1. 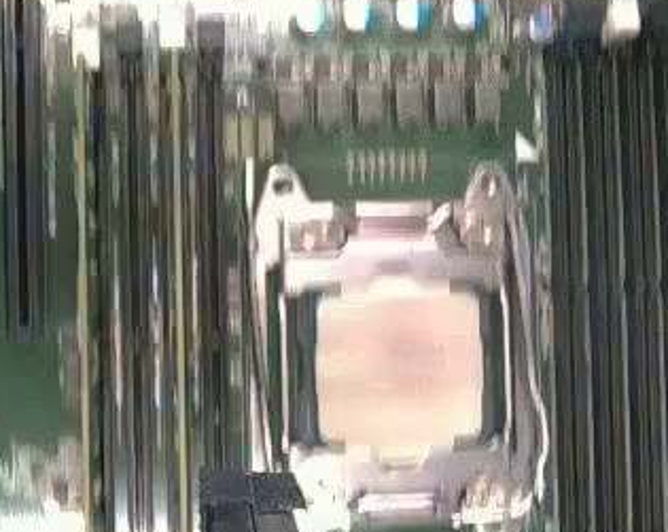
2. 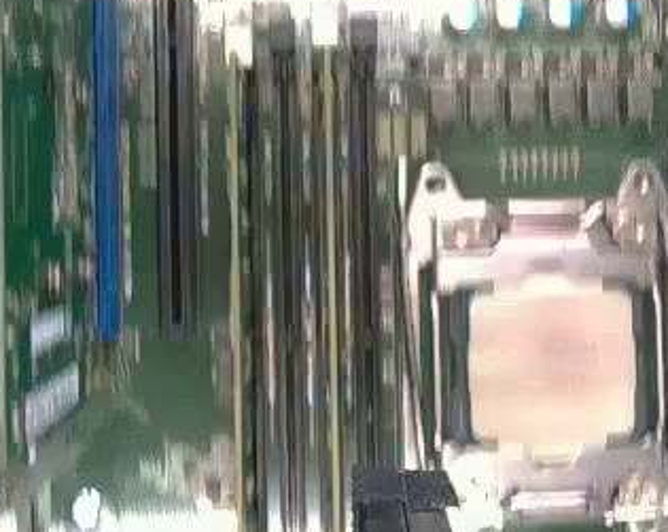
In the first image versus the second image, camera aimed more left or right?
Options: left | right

right

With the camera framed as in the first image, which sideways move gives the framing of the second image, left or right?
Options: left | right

left

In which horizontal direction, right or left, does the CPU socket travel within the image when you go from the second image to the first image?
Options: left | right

left

